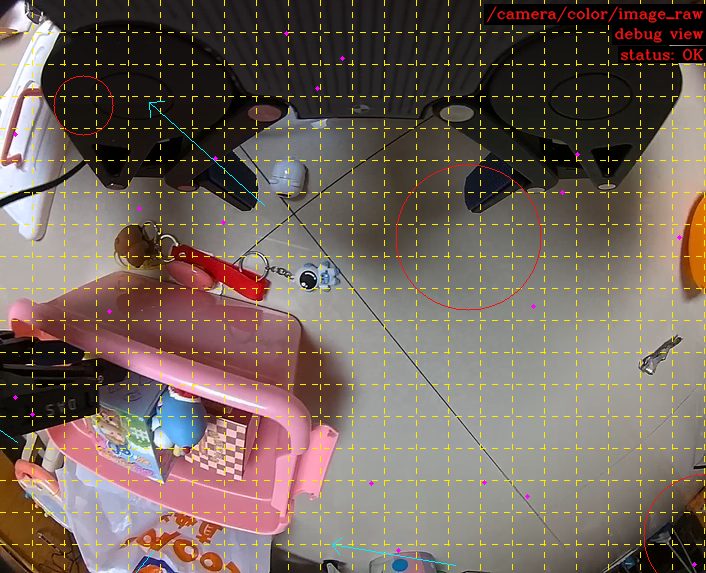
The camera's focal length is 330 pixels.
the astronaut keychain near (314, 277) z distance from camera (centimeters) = 29
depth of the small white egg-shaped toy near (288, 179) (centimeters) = 25
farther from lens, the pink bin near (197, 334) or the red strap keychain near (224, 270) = red strap keychain
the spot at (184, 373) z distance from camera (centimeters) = 17
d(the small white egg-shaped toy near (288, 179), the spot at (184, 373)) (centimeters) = 17
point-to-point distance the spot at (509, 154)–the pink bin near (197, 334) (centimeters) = 24
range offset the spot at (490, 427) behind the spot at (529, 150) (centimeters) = 33
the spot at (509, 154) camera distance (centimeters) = 7
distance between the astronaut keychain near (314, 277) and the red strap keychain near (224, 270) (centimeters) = 9
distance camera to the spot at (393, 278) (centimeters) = 32
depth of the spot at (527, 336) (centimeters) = 35
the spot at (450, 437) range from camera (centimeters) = 40
